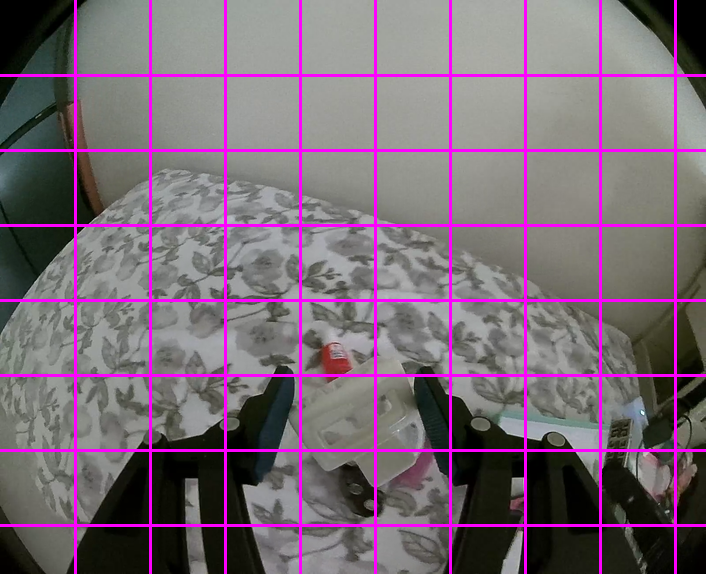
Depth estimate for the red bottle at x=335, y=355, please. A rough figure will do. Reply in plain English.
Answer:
The range from the camera to the red bottle at x=335, y=355 is 278 millimetres.
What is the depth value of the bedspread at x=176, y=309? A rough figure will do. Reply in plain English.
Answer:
The estimated depth of the bedspread at x=176, y=309 from the camera is 306 millimetres.
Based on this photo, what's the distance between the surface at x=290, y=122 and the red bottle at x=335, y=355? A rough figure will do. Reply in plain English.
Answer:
The vector from the surface at x=290, y=122 to the red bottle at x=335, y=355 has a length of 430 millimetres.
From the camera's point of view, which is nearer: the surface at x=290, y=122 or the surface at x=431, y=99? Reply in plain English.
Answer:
Between the surface at x=290, y=122 and the surface at x=431, y=99, the lens is nearest to the surface at x=431, y=99.
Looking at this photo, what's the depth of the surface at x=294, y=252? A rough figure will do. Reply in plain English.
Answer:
The z-distance from the camera to the surface at x=294, y=252 is 391 millimetres.
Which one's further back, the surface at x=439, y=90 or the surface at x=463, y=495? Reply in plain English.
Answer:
Looking at the surface at x=439, y=90 and the surface at x=463, y=495, the one further back is the surface at x=439, y=90.
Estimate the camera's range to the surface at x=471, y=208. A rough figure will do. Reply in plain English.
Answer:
Seen from the camera, the surface at x=471, y=208 lies at a depth of 421 millimetres.
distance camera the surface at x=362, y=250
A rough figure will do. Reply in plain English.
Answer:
Along the camera's viewing axis, the surface at x=362, y=250 is 411 millimetres out.
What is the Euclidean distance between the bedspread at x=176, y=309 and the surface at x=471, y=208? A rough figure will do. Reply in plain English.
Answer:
Between the bedspread at x=176, y=309 and the surface at x=471, y=208, the distance is 489 millimetres.
